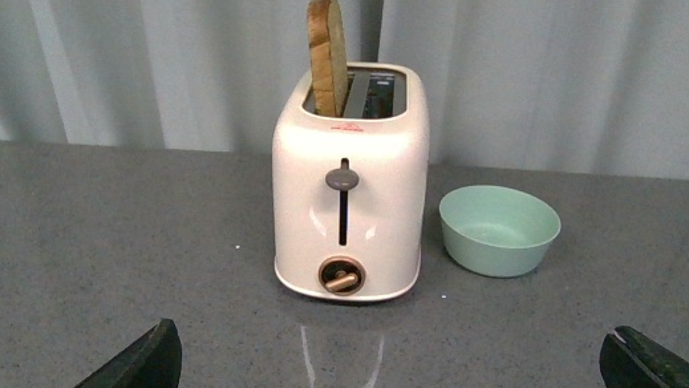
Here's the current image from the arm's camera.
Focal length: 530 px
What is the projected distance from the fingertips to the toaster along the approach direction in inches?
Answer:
10.9 in
